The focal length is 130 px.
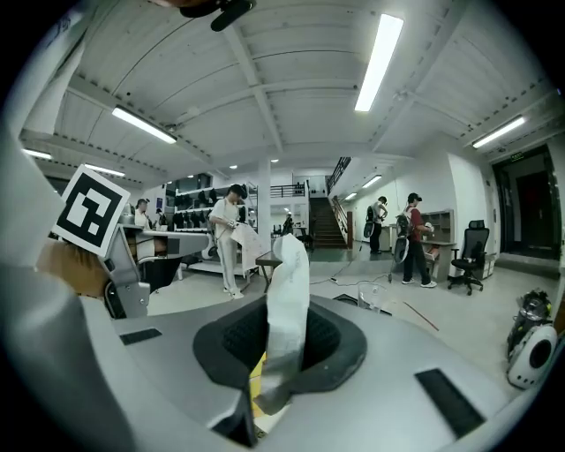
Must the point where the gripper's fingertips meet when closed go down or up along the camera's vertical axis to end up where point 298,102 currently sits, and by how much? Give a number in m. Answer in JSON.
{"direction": "up", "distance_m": 1.873}

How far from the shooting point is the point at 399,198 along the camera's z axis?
2.871 metres

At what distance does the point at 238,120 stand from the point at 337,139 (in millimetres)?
1970

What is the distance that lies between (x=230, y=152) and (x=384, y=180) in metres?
4.518

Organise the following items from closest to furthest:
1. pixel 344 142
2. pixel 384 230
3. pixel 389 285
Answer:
1. pixel 389 285
2. pixel 344 142
3. pixel 384 230

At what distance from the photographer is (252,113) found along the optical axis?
1750mm

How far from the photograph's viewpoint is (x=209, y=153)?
2.788 meters

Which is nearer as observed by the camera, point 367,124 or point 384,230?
point 367,124

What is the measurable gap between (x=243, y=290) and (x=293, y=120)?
2.978 metres

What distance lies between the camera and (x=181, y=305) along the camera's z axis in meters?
1.343

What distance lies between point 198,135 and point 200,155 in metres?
0.612

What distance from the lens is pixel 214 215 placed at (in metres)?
1.711

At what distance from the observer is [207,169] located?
3.071 m

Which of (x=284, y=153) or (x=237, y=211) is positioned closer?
(x=237, y=211)

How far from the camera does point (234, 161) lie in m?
2.888

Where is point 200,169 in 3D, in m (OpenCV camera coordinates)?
(-2.210, -1.501, 3.101)

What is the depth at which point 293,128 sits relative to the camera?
215.6cm

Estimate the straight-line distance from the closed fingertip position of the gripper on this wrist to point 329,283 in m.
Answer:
2.421

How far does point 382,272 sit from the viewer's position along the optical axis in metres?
2.323

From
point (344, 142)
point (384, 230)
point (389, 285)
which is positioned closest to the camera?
point (389, 285)

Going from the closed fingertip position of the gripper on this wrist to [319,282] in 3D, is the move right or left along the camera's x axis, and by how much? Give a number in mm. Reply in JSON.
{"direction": "right", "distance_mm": 646}

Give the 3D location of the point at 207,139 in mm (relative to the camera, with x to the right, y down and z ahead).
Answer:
(-1585, -1790, 2276)

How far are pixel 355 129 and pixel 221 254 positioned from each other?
10.488ft

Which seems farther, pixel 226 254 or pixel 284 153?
pixel 284 153

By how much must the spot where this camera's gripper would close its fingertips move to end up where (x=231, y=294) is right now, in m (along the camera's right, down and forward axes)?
(-0.744, 0.949, 1.647)

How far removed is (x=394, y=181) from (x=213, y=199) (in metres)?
4.620

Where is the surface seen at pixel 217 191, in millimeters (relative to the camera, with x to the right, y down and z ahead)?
(-1308, -693, 2462)
